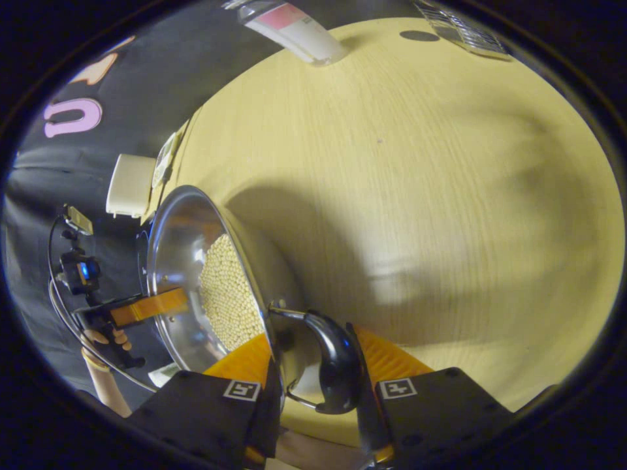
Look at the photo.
The camera's distance to the spot at column 375, row 186 comes out to 15.7 centimeters.
The range from the camera to the spot at column 173, row 282 is 26.1 centimeters.
The z-distance from the camera to the spot at column 462, row 155 is 11.7 centimeters.
The real-world distance between the spot at column 369, row 194 and the spot at column 173, row 282 is approximately 30.2 centimeters.
The distance from the camera to the spot at column 491, row 218 is 10.7 centimeters.
distance from the spot at column 375, row 186 to the spot at column 186, row 216 is roughly 21.2 centimeters
